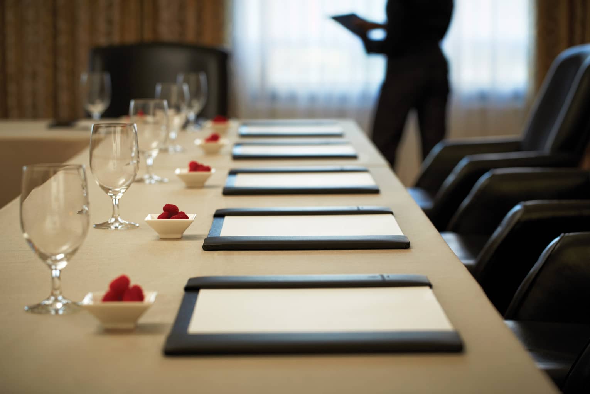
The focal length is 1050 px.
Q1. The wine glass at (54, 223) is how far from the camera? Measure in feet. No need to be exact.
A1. 4 feet.

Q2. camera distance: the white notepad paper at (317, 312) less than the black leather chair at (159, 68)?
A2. Yes.

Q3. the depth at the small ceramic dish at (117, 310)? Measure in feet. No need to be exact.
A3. 4 feet.

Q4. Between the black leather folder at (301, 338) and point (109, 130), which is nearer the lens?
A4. The black leather folder at (301, 338).

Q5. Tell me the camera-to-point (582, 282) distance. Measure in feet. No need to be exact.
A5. 6 feet.

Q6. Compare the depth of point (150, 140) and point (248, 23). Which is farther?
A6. Point (248, 23).

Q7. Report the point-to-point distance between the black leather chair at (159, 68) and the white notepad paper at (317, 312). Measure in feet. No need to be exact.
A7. 10 feet.

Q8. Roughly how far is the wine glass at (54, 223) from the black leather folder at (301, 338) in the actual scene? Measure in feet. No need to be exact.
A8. 1 foot.

